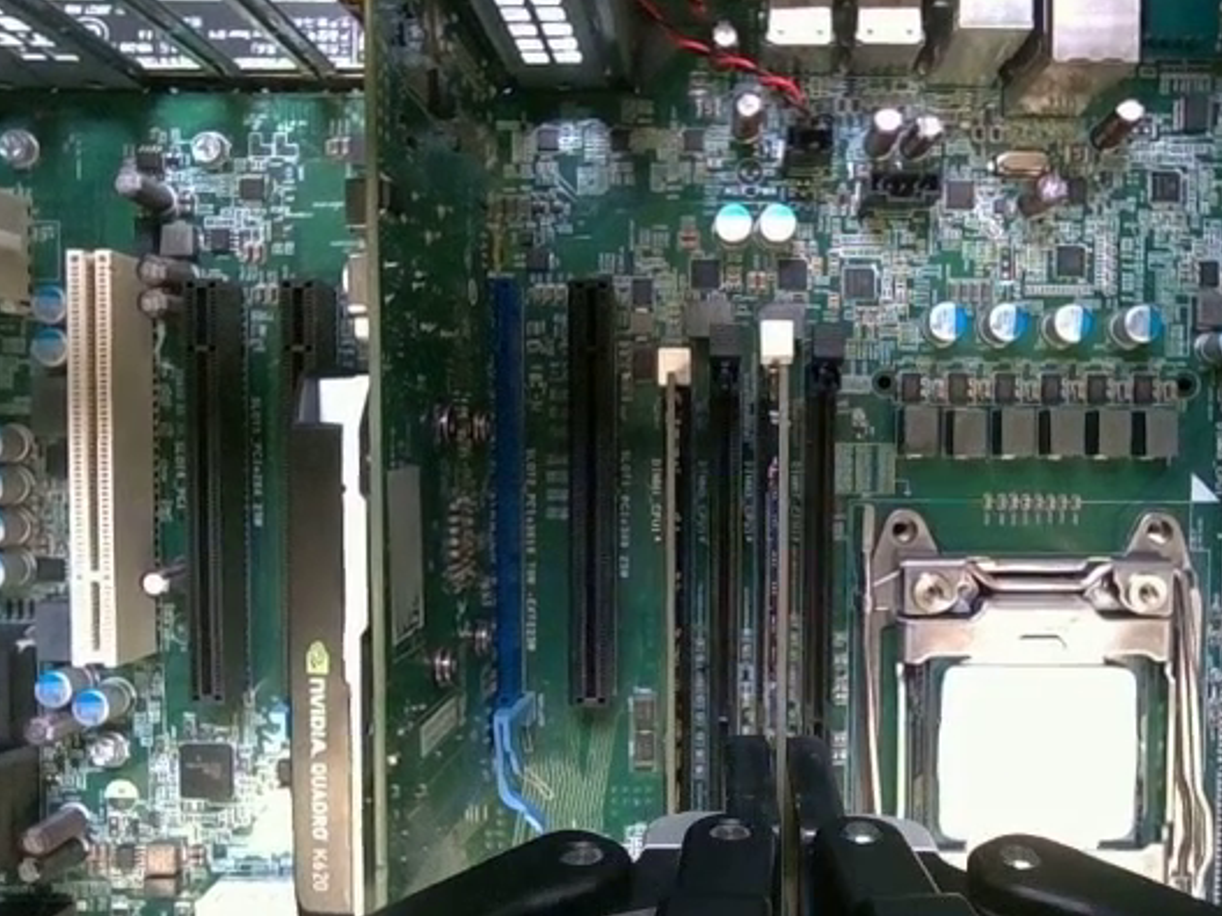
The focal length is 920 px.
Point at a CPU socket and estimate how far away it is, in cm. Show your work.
Pixel: (1039, 722)
Edge pixels: (898, 701), (1202, 704)
Span in the image = sqrt((1202 - 898)^2 + (704 - 701)^2) = 304 px
Real span: about 6.6 cm
Depth = focal length * real span / span in the image = 920 * 6.6 / 304 = 20.0 cm
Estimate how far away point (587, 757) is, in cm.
20.2
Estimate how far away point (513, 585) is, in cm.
19.9
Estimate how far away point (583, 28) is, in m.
0.17
